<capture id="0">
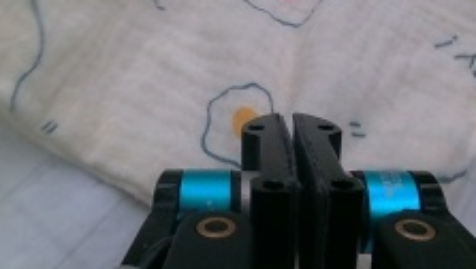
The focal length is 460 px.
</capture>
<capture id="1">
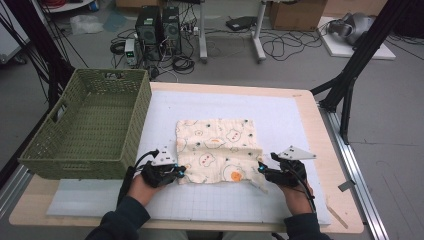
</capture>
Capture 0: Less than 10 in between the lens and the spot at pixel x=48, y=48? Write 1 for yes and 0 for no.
1

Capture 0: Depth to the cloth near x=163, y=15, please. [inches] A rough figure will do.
Approx. 6 in.

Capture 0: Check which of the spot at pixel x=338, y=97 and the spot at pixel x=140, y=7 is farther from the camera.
The spot at pixel x=140, y=7.

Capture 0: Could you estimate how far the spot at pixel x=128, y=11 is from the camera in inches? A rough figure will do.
Approx. 6 in.

